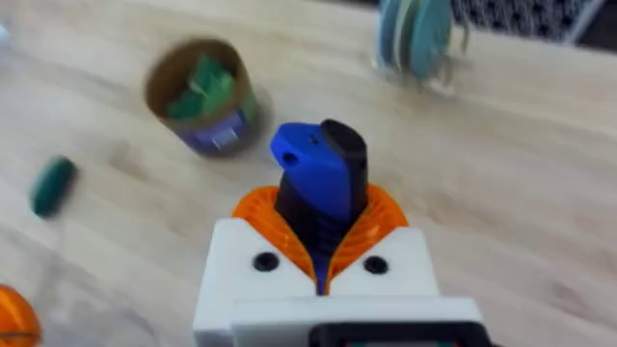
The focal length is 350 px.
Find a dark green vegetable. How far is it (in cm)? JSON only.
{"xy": [51, 185], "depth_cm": 51.3}
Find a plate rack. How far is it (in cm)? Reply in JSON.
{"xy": [442, 87], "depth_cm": 50.3}
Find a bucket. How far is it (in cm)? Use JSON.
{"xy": [207, 96], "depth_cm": 45.2}
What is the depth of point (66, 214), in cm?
51.2
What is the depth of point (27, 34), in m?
0.700
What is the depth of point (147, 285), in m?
0.449
